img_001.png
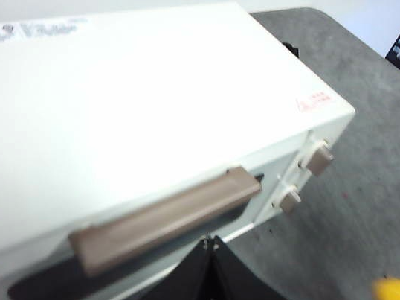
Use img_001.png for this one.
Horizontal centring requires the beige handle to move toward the right.
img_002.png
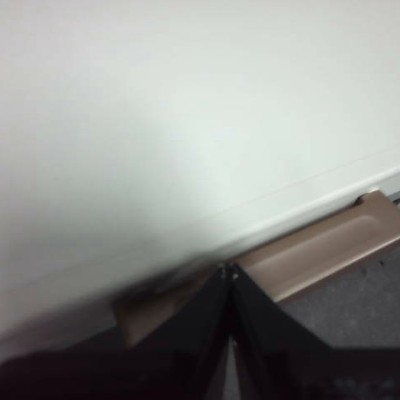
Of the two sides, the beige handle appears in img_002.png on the right.
